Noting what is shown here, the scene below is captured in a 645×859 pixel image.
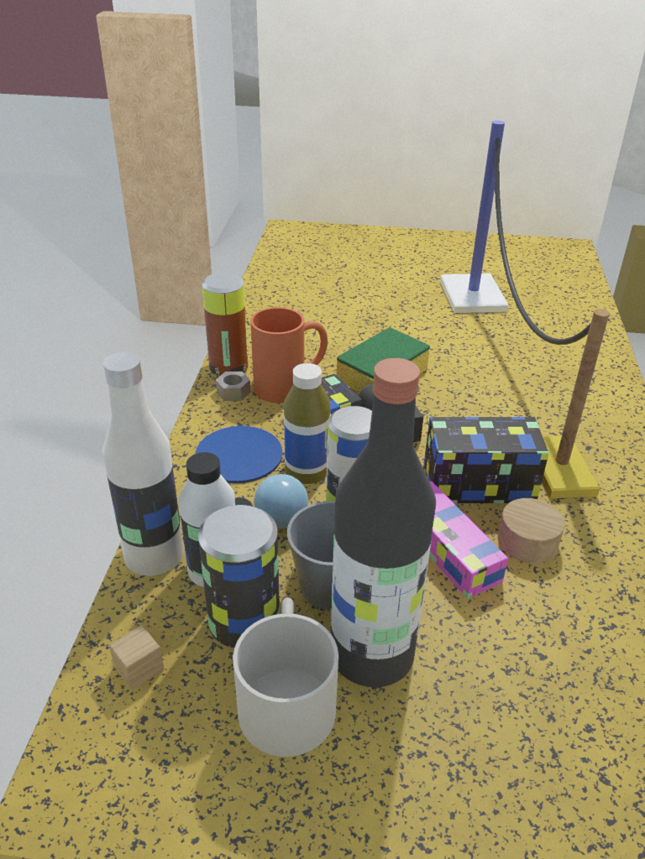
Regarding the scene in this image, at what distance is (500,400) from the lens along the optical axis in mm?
1009

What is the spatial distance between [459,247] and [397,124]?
0.24 metres

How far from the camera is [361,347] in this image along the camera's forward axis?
1033 millimetres

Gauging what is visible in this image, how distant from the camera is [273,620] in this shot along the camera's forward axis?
24.80 inches

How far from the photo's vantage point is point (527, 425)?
0.84 m

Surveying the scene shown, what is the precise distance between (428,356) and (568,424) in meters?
0.26

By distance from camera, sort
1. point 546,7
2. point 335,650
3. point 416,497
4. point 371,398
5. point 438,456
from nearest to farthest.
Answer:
point 416,497, point 335,650, point 438,456, point 371,398, point 546,7

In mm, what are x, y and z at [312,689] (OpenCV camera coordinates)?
(-9, 222, 658)

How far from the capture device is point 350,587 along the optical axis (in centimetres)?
60.0

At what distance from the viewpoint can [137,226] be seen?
2544 mm

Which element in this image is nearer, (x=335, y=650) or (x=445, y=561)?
(x=335, y=650)

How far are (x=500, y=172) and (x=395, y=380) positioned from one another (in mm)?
1003

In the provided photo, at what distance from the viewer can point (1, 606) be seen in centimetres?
173.8

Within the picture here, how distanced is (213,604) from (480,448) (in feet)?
1.07

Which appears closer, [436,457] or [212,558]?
[212,558]

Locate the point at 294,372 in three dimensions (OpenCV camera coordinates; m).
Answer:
(-0.029, -0.059, 0.807)

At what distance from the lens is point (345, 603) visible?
0.62 m
